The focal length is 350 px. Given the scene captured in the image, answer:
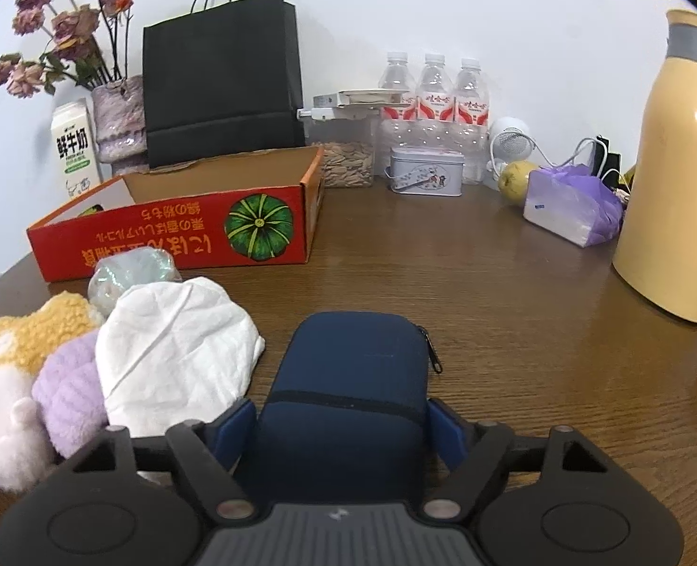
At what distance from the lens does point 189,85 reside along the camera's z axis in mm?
444

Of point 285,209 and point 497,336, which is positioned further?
point 285,209

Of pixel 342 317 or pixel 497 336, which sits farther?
pixel 497 336

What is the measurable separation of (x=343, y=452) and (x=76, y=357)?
13.7 cm

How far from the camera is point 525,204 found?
0.403 m

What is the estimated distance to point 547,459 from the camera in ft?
0.213

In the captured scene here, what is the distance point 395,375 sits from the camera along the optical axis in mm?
135

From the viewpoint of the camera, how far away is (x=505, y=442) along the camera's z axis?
7.6 cm

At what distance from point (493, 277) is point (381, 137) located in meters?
0.329

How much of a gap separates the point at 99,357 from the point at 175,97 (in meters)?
0.498

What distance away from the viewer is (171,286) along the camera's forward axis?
167mm

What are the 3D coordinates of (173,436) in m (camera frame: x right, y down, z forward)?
(-0.045, 0.039, 0.076)

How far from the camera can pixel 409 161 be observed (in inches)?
18.56

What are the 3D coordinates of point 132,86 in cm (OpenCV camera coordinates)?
(-35.3, -34.2, 43.9)

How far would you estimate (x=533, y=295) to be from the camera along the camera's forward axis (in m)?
0.256

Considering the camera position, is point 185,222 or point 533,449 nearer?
point 533,449

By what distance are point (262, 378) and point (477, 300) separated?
162 millimetres
